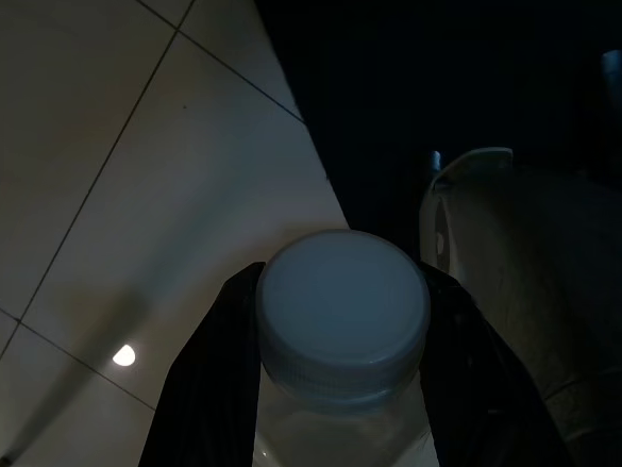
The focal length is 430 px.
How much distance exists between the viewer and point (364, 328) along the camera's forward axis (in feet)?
0.267

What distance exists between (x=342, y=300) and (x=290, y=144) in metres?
0.535

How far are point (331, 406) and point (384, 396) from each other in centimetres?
1.0

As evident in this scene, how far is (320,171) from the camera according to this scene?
609 millimetres

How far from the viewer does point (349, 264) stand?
0.091 meters

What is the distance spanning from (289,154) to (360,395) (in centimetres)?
54.6

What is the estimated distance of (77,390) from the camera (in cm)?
82.8

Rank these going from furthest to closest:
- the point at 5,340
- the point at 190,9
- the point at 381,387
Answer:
the point at 5,340 > the point at 190,9 > the point at 381,387

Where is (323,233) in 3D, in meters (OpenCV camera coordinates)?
(0.003, 0.000, 0.098)

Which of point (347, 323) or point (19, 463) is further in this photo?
point (19, 463)

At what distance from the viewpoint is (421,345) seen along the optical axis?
8.2 centimetres

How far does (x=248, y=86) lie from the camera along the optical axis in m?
0.588

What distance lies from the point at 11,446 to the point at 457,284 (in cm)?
108.0

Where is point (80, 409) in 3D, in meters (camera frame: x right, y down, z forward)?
(-0.451, 0.344, 0.836)

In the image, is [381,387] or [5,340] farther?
[5,340]

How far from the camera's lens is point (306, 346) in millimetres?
79

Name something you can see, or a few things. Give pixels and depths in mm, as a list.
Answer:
- bottle (341, 399): 81 mm

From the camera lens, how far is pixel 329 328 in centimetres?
8.1
